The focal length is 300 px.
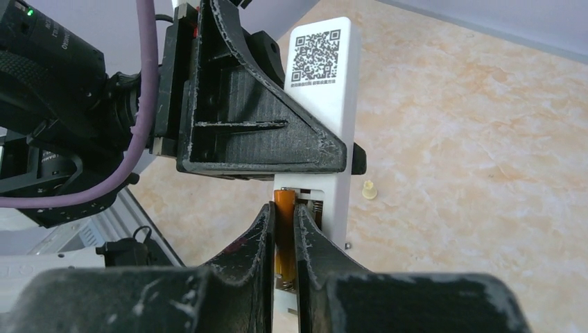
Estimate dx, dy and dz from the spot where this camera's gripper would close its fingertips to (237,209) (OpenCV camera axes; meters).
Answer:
(-0.100, 0.056, 0.404)

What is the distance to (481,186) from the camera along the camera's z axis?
1.490 ft

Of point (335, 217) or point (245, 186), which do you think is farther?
point (245, 186)

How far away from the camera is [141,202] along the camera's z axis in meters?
0.625

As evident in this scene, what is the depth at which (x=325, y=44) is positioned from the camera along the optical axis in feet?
0.489

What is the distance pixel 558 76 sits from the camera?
499 mm

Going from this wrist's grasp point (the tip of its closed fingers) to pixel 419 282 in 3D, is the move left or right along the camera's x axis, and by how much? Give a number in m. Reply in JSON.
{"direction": "right", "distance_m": 0.018}

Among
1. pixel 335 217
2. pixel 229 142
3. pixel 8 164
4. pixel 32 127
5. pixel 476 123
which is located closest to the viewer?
pixel 335 217

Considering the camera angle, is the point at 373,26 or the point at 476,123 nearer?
the point at 476,123

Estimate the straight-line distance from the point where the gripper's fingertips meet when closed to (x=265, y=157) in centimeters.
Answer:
2.8

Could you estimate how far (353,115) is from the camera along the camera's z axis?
150 mm

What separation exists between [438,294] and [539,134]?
571mm

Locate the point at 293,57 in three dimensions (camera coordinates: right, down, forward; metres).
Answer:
(0.000, -0.058, 0.157)

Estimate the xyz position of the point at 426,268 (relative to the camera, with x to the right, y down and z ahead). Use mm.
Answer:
(188, 143, 425)

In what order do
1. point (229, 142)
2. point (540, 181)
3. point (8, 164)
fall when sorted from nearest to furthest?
point (229, 142), point (8, 164), point (540, 181)

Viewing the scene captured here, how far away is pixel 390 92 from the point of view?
57.7 centimetres

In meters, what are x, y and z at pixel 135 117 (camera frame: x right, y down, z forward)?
(-0.103, -0.033, 0.194)

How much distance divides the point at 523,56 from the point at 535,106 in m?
0.112

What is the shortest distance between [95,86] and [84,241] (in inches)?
22.11

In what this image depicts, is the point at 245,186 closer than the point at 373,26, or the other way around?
the point at 245,186

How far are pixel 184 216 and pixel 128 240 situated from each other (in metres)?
0.147

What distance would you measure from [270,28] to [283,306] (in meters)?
0.751

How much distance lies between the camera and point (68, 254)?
371 millimetres

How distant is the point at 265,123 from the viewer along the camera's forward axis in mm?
147

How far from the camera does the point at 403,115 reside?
1.790 ft

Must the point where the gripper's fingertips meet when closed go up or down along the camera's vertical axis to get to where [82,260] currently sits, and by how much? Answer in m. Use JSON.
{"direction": "down", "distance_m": 0.096}

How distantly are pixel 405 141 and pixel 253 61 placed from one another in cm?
42.2
